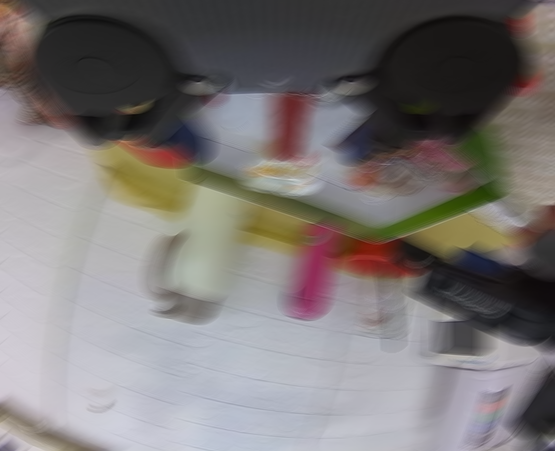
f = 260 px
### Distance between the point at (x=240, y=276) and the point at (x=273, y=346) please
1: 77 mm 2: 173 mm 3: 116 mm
2

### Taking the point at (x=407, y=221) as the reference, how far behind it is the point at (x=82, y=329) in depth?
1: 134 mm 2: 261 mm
1

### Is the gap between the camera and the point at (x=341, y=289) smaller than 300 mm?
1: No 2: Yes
1

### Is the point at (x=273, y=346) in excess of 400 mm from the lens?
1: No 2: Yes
2

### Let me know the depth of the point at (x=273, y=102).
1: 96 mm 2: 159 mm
2

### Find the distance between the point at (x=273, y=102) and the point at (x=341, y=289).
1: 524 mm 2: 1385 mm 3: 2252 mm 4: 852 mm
1

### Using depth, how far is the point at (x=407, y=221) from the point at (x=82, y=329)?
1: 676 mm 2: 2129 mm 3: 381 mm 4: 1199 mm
1

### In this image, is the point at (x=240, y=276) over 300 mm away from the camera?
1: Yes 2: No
1

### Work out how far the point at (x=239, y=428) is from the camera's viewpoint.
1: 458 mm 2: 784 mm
1

